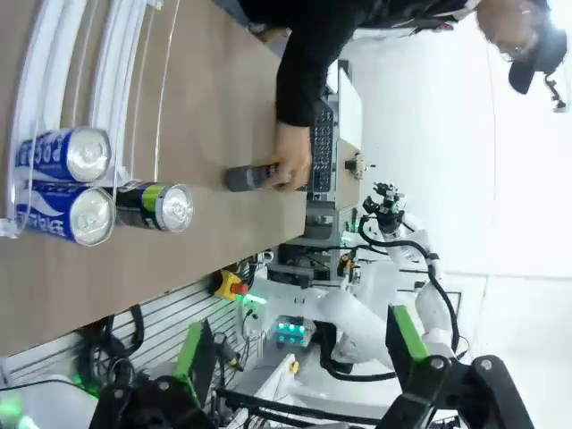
* **closer to camera (the blue cans at (52, 211) vs the hand-held can at (248, 177)):** the blue cans
* **depth reading for the dark can at (155, 206):** 330 mm
* **range the blue cans at (52, 211) to the hand-held can at (248, 177):** 498 mm
